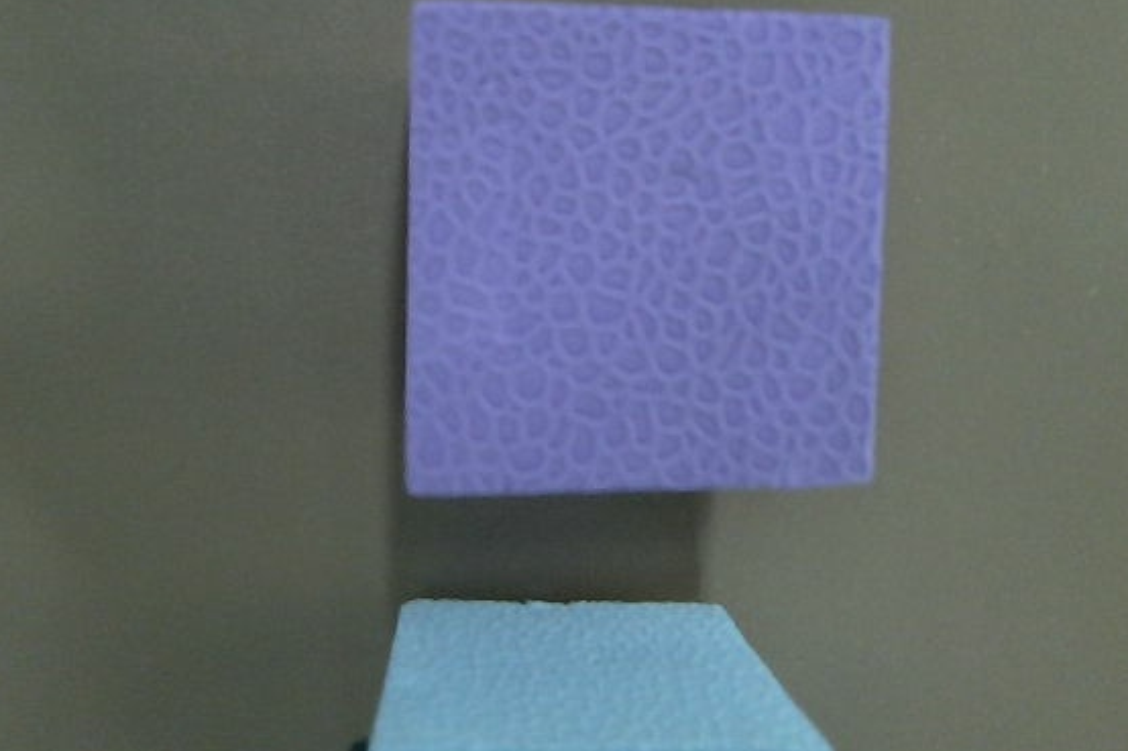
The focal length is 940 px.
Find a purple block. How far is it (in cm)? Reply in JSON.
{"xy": [646, 186], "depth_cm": 11.6}
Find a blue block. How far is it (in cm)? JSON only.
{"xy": [491, 682], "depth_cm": 13.9}
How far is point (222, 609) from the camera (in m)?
0.17
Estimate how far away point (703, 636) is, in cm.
15.7
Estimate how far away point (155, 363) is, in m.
0.17
